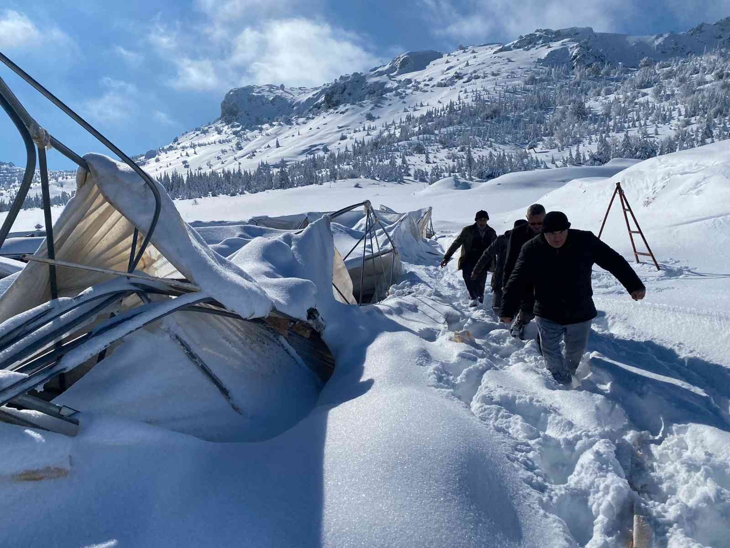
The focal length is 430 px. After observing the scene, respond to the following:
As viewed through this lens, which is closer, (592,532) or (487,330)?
(592,532)

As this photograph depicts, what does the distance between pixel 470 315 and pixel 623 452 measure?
9.73 ft

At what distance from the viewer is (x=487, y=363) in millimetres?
3602

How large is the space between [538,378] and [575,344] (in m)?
0.41

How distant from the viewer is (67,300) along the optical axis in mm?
2232

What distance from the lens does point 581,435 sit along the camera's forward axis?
2.53 meters

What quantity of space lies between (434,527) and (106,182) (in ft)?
7.86

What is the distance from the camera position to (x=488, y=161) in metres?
65.1

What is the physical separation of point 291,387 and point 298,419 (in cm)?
46

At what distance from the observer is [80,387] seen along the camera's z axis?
2.29 meters

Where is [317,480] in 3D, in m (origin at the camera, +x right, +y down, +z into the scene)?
(-0.23, 0.98, 2.02)

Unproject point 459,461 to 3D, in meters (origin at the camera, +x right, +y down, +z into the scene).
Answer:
(0.46, 0.92, 2.09)

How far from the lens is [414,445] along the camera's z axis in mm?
2166

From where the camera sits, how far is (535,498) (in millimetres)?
2064

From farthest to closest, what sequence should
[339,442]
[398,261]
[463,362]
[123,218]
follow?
[398,261] → [463,362] → [123,218] → [339,442]

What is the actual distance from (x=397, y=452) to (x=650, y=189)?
12.5 meters

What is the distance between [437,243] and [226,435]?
14.4 meters

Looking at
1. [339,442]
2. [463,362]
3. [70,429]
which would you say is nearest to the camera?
[70,429]

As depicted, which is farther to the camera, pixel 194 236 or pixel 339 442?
pixel 194 236

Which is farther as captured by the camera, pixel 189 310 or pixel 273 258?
pixel 273 258

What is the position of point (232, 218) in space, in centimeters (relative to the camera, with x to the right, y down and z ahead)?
(-952, -401, 3055)

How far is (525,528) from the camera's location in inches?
74.2

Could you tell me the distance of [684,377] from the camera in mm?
3400
